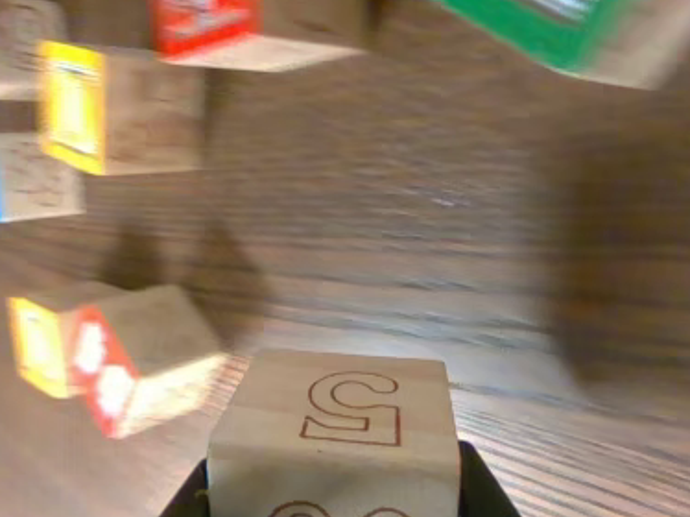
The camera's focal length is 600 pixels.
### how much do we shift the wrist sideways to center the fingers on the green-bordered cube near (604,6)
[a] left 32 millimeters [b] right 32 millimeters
b

